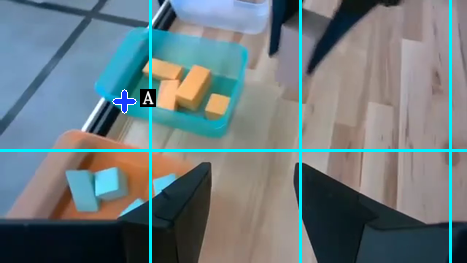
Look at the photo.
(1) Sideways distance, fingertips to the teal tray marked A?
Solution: left: 6.1 in
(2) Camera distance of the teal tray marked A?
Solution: 12.1 in
